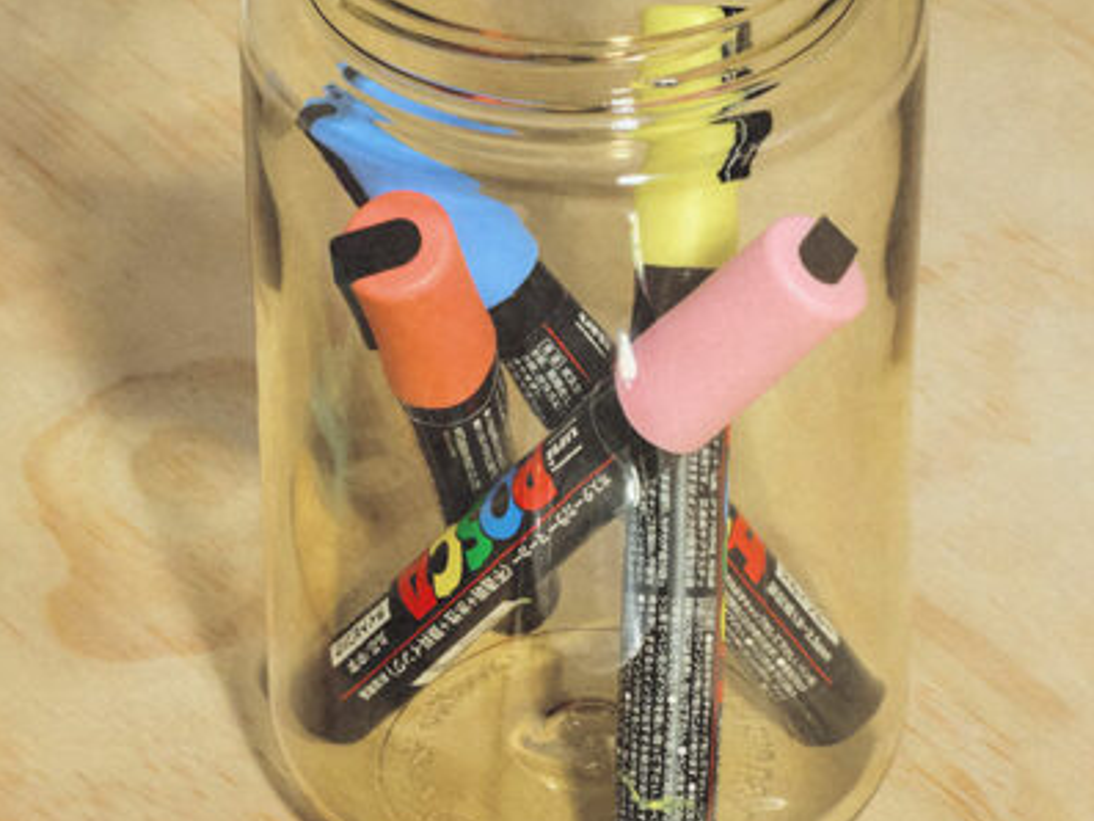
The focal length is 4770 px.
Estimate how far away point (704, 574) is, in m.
0.803
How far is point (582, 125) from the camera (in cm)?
76.1
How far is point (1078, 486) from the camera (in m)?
0.909
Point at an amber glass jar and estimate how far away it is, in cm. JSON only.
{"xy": [582, 199], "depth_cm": 78.3}
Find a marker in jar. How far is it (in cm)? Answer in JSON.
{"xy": [676, 516], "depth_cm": 79.8}
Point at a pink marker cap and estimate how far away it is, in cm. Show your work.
Position in the image: (739, 331)
Endpoints: (632, 425), (847, 238)
Apparent size = √((847 − 632)² + (425 − 238)²) = 285 px
Physical size ≈ 4.5 cm
Depth = focal length × physical size ÷ apparent size = 4770 × 4.5 ÷ 285 = 75.3 cm
